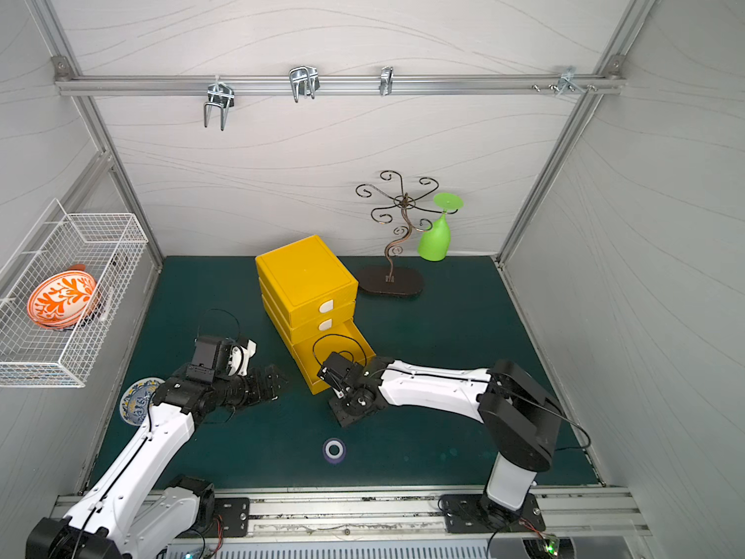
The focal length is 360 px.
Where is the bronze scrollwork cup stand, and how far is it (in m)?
(387, 280), 1.158 m
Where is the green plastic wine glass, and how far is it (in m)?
(433, 244), 0.976 m
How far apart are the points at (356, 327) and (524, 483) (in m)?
0.521
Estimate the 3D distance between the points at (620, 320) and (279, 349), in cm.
81.4
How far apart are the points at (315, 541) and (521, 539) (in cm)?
41.3
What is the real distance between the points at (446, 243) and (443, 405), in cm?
56.4
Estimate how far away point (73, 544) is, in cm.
42.8
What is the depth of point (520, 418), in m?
0.471
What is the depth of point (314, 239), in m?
0.980
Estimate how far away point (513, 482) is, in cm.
57.1
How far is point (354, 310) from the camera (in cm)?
97.0
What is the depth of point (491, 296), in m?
1.147
